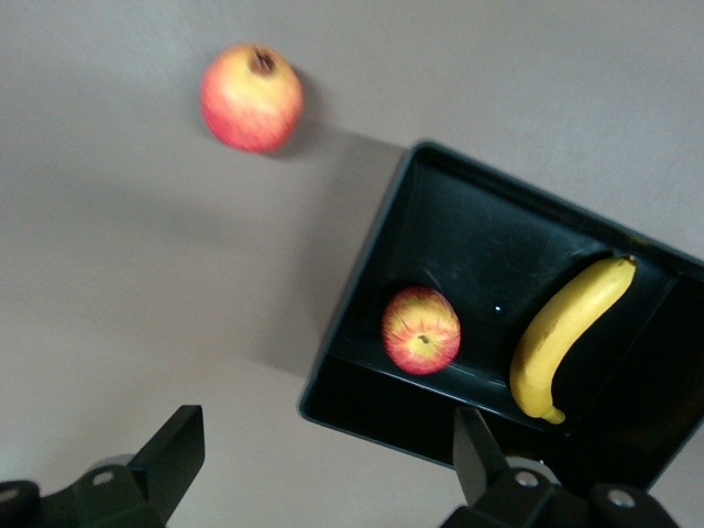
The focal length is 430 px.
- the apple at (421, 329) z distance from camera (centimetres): 36.6
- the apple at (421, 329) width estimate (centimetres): 6.8
